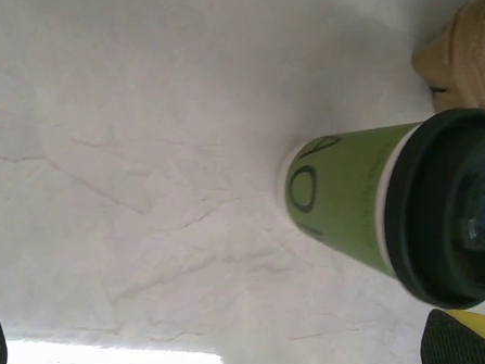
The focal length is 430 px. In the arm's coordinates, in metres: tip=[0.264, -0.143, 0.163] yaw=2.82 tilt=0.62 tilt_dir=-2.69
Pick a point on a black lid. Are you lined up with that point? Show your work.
Black lid: pixel (470, 210)
Spot straight below the gripper: (84, 232)
Gap right in the image: about 0.125 m
Gap up in the image: about 0.017 m
Image right, in the arm's axes = (cos(yaw), sin(yaw)) = (cos(2.82), sin(2.82)) = (-0.949, 0.316)
Image up, in the arm's axes = (-sin(yaw), cos(yaw)) = (-0.316, -0.949)
Move = gap right * image right + gap up * image up = 0.125 * (-0.949, 0.316) + 0.017 * (-0.316, -0.949) = (-0.124, 0.023) m
New position = tip + move = (0.264, -0.143) + (-0.124, 0.023) = (0.140, -0.120) m
Distance to move = sqrt((-0.124)^2 + 0.023^2) = 0.126 m
Lined up (within 0.02 m)? 0.126 >= 0.02, so no
